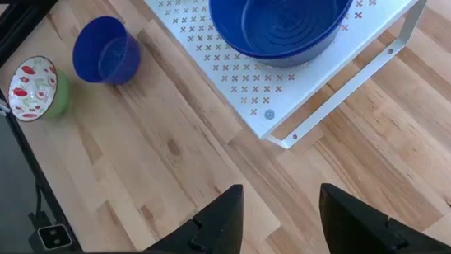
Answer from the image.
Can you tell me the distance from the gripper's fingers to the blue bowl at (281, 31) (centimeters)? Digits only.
19.1
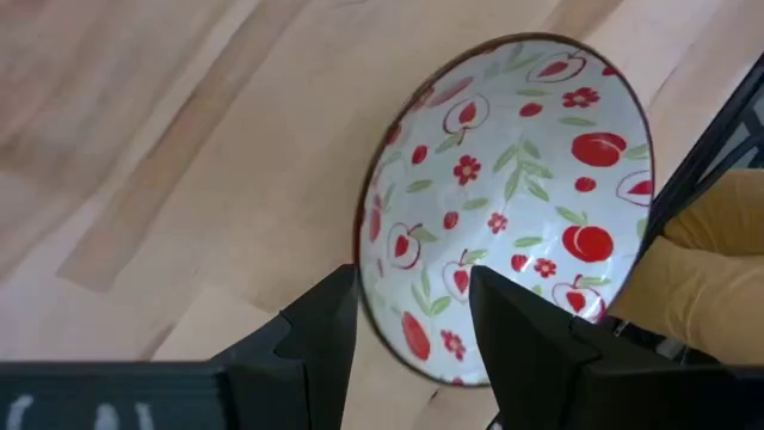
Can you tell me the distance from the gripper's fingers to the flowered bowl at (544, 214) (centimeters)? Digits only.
7.7
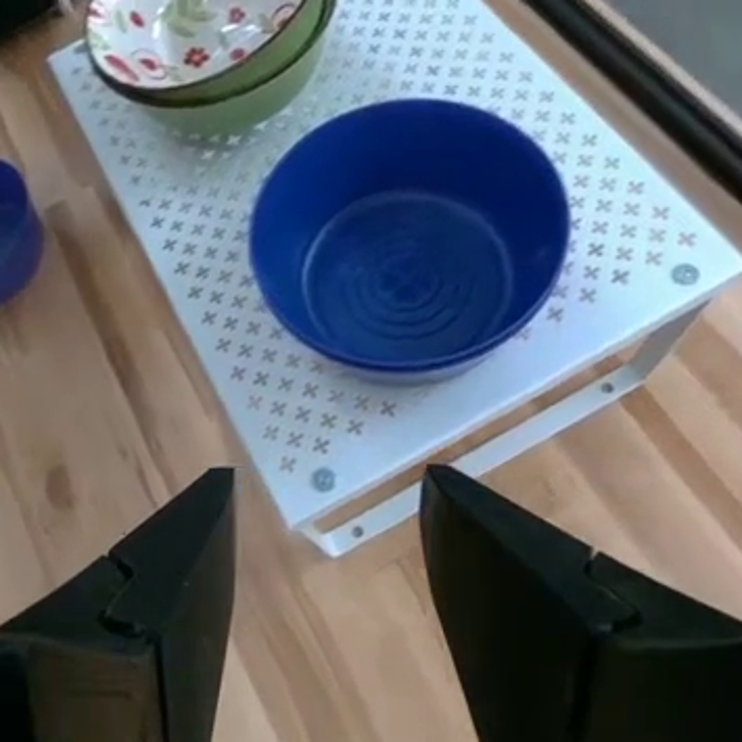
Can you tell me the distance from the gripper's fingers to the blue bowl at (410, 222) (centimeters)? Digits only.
21.4
